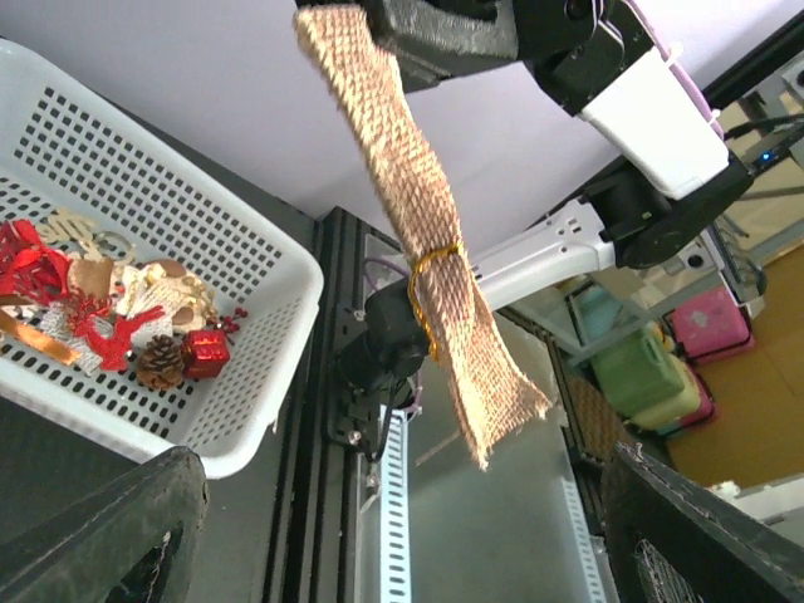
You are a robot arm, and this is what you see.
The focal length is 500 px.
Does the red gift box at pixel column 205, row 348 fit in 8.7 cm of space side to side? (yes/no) yes
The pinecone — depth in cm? approx. 40.8 cm
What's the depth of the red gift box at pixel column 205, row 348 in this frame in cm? approx. 44.2 cm
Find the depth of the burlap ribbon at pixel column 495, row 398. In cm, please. approx. 11.9 cm
